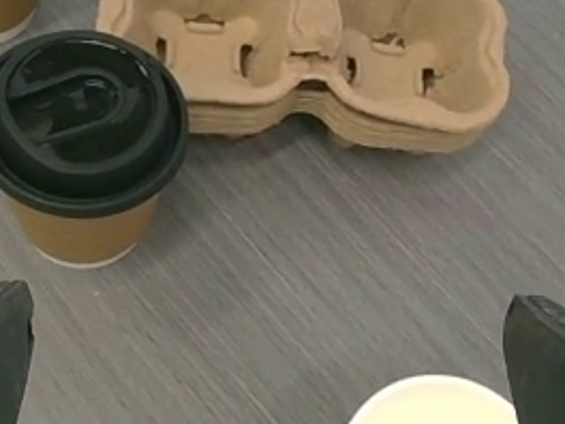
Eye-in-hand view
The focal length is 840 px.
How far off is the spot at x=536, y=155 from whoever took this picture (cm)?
50.4 centimetres.
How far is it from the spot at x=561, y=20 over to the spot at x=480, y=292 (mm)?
217 millimetres.
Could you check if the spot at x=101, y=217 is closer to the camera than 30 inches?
Yes.
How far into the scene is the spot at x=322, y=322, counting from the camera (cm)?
42.9 centimetres.
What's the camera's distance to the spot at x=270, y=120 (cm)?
42.1 centimetres.
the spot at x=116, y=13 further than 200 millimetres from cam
Yes.
